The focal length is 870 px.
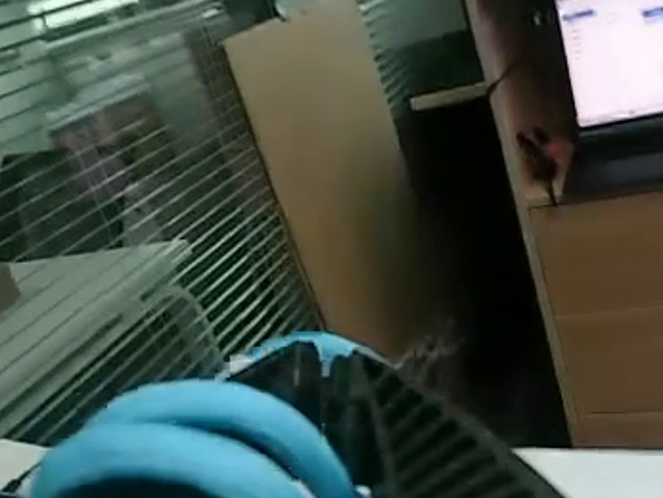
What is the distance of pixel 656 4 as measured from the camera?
1.26 metres

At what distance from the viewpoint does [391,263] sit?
1432 millimetres

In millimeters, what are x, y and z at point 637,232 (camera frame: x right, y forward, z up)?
(429, 1212, 23)

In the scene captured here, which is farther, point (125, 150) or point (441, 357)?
point (441, 357)

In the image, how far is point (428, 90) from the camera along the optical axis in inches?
66.47

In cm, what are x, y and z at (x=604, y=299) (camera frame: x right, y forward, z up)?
(40.0, 126.8, -7.4)

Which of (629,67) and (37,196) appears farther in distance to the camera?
(629,67)

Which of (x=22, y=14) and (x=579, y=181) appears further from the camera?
(x=579, y=181)

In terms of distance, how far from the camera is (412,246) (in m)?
1.50

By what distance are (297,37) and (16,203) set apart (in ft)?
1.76

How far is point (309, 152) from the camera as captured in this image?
1.26 meters

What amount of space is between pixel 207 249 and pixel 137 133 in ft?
0.58

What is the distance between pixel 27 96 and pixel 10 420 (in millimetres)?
331

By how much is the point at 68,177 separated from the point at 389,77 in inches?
30.06

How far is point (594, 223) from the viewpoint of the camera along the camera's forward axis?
4.014 feet

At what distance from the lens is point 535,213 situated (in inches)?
48.99

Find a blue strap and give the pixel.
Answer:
(198, 451)

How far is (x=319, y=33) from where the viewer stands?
1.32 metres
